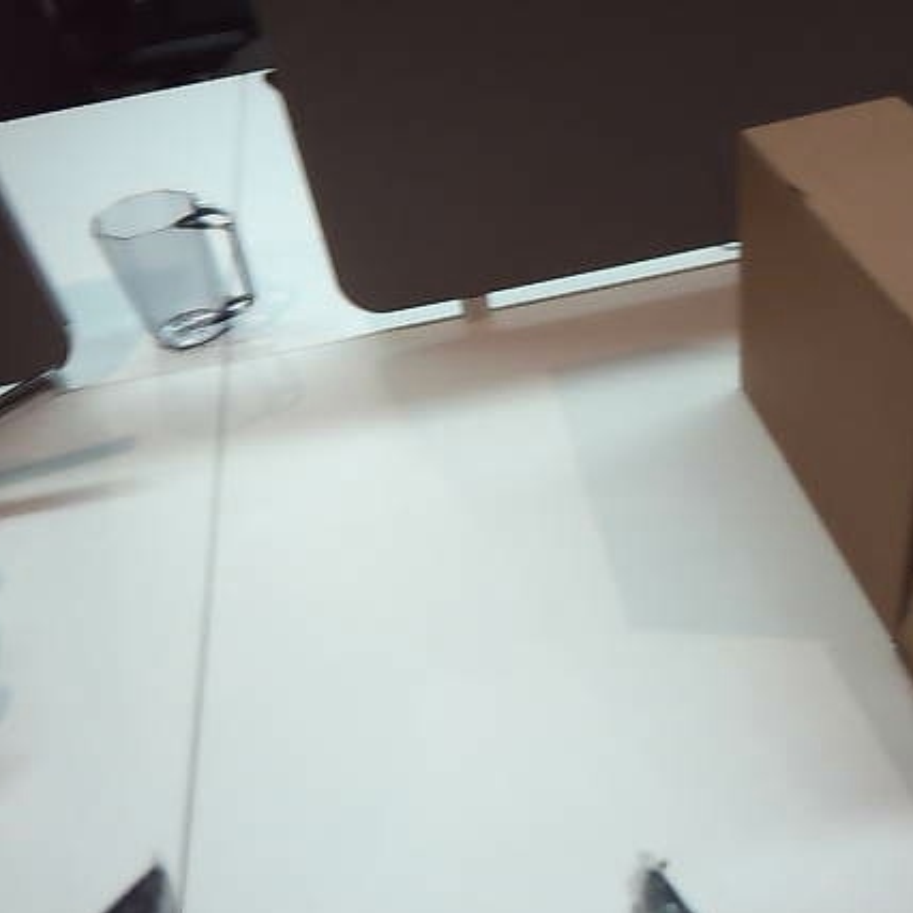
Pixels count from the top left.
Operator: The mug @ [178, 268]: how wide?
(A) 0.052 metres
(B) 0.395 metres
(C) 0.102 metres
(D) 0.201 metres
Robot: (C)
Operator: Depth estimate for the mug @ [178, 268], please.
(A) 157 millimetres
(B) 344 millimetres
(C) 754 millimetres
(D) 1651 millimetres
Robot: (C)
